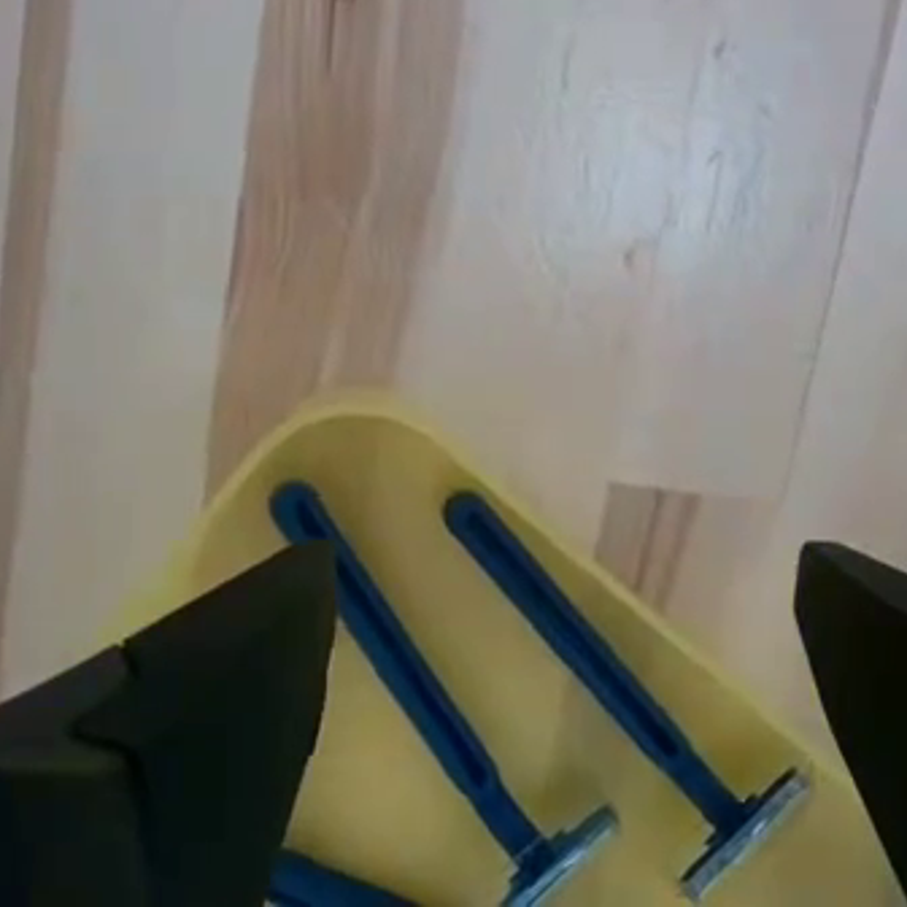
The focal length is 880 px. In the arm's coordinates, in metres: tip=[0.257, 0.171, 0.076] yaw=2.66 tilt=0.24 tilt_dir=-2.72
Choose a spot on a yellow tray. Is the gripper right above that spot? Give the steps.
Yellow tray: pixel (406, 519)
Where the gripper would land: (478, 439)
Error right in the picture ≈ -0.016 m
Error up in the picture ≈ -0.017 m
Picture right, in the arm's axes = (cos(yaw), sin(yaw)) = (cos(2.66), sin(2.66)) = (-0.886, 0.463)
Picture up, in the arm's axes = (-sin(yaw), cos(yaw)) = (-0.463, -0.886)
Move = error right × picture right + error up × picture up = -0.016 × (-0.886, 0.463) + (-0.017) × (-0.463, -0.886) = (0.022, 0.008) m
Goal = tip + move = (0.257, 0.171) + (0.022, 0.008) = (0.279, 0.179) m
Length of the move = √(0.022² + 0.008²) = 0.023 m
Lined up (within 0.02 m)? 0.023 ≥ 0.02, so no
